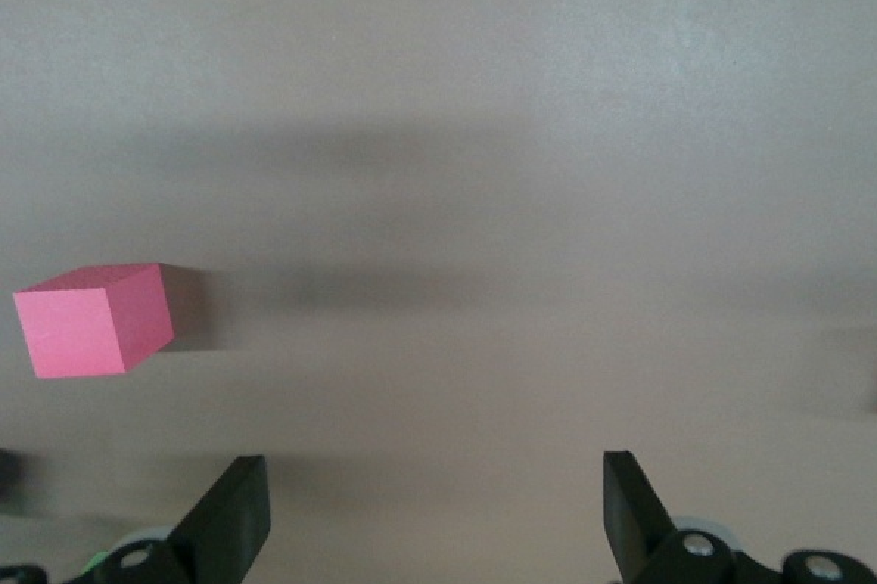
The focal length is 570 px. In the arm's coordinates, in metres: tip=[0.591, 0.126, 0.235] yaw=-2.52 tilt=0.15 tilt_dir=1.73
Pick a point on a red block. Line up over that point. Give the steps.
Red block: at (93, 320)
Spot straight below the gripper: (479, 253)
Gap right in the picture ~ -0.240 m
Gap up in the picture ~ -0.027 m
Picture right, in the arm's axes = (cos(yaw), sin(yaw)) = (cos(-2.52), sin(-2.52)) = (-0.813, -0.582)
Picture up, in the arm's axes = (-sin(yaw), cos(yaw)) = (0.582, -0.813)
Move = gap right * picture right + gap up * picture up = -0.240 * (-0.813, -0.582) + (-0.027) * (0.582, -0.813) = (0.179, 0.162) m
New position = tip + move = (0.591, 0.126) + (0.179, 0.162) = (0.770, 0.288) m
Distance to move = sqrt(0.179**2 + 0.162**2) = 0.241 m
Already lined up (within 0.02 m)? 0.241 >= 0.02, so no
